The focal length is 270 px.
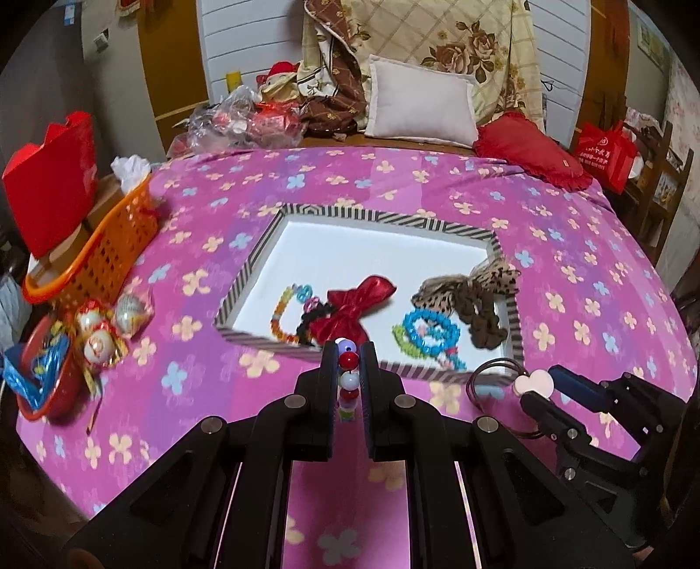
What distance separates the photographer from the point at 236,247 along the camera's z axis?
0.395 meters

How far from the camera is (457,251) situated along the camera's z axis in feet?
1.226

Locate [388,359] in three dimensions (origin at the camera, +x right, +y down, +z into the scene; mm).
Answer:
(44, 75, 272)

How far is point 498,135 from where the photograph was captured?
694 mm

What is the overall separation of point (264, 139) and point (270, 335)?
0.698m

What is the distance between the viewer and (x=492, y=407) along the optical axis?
0.229 m

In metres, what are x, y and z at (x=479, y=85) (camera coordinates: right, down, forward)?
(0.529, -0.800, 0.754)

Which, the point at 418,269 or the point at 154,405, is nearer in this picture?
the point at 154,405

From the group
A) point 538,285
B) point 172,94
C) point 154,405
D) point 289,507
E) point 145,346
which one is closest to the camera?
point 289,507

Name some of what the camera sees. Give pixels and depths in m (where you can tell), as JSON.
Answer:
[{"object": "brown scrunchie", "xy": [482, 319], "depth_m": 0.278}, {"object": "pink heart hair tie", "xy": [534, 383]}, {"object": "red bow", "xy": [358, 307], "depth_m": 0.283}, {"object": "blue bracelet", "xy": [431, 335]}, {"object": "multicolour bead bracelet", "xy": [349, 370]}, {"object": "red bowl", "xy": [53, 386]}]

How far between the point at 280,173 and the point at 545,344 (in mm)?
589

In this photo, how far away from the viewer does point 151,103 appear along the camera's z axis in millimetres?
816

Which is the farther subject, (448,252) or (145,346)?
(448,252)

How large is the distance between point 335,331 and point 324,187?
0.341m

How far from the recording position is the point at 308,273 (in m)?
0.351

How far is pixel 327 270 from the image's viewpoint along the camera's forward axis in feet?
1.157

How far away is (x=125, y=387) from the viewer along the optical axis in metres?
0.237

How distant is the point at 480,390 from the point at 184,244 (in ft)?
1.599
